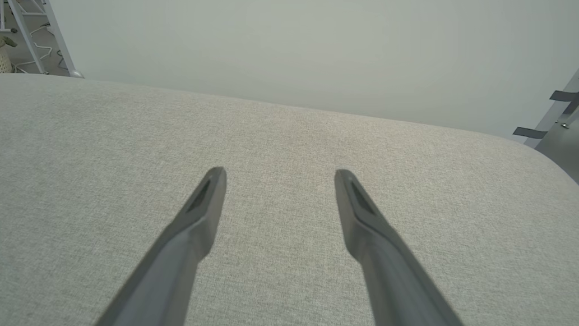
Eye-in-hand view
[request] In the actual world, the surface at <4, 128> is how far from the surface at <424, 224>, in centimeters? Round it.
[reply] ~51 cm
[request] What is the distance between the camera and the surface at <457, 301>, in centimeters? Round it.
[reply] That's 23 cm.
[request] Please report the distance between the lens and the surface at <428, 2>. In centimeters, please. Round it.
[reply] 49 cm.
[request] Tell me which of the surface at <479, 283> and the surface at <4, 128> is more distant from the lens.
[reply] The surface at <4, 128> is deeper.
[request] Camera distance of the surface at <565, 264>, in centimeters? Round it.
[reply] About 27 cm from the camera.
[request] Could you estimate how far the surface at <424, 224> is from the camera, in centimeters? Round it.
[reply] Roughly 28 cm.
